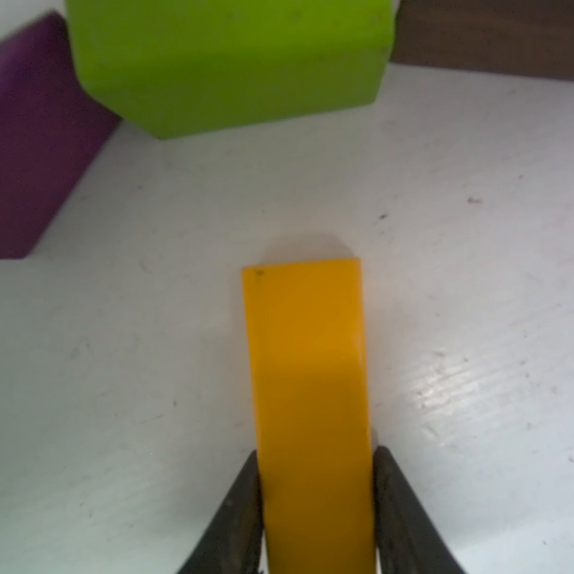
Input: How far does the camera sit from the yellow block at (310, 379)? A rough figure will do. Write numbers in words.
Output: Three inches
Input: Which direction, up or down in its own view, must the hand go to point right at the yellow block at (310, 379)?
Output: Up
